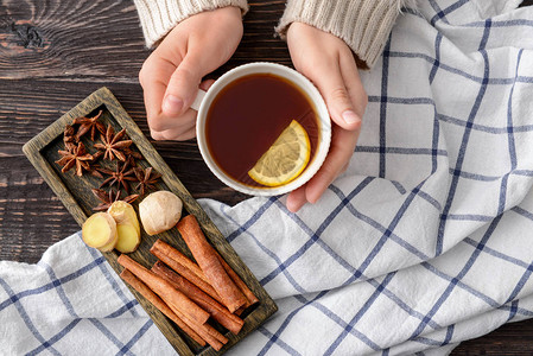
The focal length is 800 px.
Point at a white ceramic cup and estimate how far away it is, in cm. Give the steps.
Pixel: (297, 82)
Endpoints: (196, 96), (327, 152)
Span in pixels = sqrt((327 - 196)**2 + (152 - 96)**2) = 142 px
Physical span ~ 10.3 cm
Depth = focal length * physical span / span in pixels = 800 * 10.3 / 142 = 58.0 cm
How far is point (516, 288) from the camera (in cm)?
65.0
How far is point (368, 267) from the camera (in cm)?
65.3
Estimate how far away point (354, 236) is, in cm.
65.9
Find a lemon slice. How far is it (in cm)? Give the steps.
Pixel: (284, 158)
Endpoints: (261, 183), (305, 132)
Span in pixels = sqrt((305 - 261)**2 + (183 - 132)**2) = 67 px
Physical span ~ 5.0 cm
Depth = focal length * physical span / span in pixels = 800 * 5.0 / 67 = 59.7 cm
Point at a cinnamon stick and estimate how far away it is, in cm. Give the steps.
Pixel: (210, 264)
Endpoints: (182, 218), (238, 307)
Span in pixels = sqrt((238 - 182)**2 + (307 - 218)**2) = 105 px
Physical span ~ 8.3 cm
Depth = focal length * physical span / span in pixels = 800 * 8.3 / 105 = 63.2 cm
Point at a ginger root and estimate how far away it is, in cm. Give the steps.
Pixel: (125, 227)
Endpoints: (120, 201), (131, 252)
Span in pixels = sqrt((131 - 120)**2 + (252 - 201)**2) = 52 px
Physical span ~ 4.2 cm
Depth = focal length * physical span / span in pixels = 800 * 4.2 / 52 = 64.6 cm
